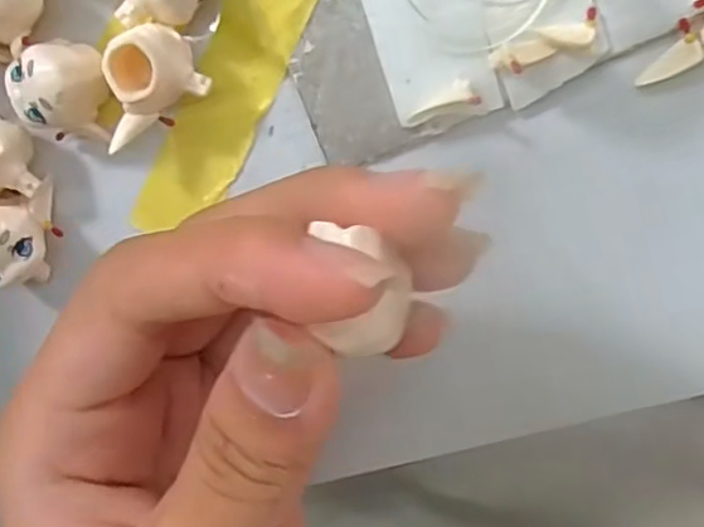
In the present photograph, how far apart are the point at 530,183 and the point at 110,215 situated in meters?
0.102

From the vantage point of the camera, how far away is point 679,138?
6.94 inches

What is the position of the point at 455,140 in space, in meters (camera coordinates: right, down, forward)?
(0.024, -0.029, 0.174)

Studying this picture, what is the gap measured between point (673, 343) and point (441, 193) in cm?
10.3

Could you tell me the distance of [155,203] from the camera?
0.174m

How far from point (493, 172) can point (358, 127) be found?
34mm

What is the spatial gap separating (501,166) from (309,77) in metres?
0.050

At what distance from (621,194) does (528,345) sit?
0.041 meters

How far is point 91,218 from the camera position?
0.173 m

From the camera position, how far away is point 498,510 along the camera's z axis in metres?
0.281

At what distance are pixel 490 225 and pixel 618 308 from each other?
1.40 inches

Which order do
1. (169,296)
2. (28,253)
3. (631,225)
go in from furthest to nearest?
(631,225) > (28,253) > (169,296)

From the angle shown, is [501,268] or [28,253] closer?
[28,253]

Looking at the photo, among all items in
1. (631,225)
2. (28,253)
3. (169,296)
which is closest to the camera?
(169,296)

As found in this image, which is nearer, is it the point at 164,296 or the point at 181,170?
the point at 164,296

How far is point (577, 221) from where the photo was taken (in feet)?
0.589

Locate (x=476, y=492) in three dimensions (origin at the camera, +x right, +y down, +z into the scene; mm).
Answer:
(46, 86, 287)

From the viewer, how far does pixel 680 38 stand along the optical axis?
171 millimetres

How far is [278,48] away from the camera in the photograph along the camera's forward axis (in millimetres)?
165

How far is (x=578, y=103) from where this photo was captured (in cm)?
17.5

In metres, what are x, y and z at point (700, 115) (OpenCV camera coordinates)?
(0.078, -0.034, 0.175)

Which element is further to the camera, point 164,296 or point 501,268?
point 501,268

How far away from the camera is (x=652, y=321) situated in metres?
0.182
